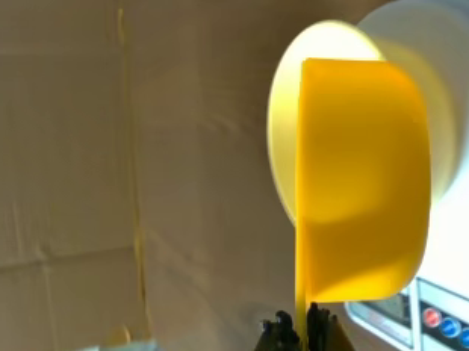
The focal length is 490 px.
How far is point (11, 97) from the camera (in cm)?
85.9
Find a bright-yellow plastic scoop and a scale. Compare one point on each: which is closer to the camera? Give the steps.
Bright-yellow plastic scoop: at (362, 179), depth ≈ 10.8 cm
Scale: at (463, 321), depth ≈ 26.9 cm
Compare the depths: 10.8 < 26.9
Answer: bright-yellow plastic scoop
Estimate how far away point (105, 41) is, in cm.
92.3
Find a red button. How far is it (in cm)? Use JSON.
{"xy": [433, 318], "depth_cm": 29.1}
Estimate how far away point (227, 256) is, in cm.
60.7
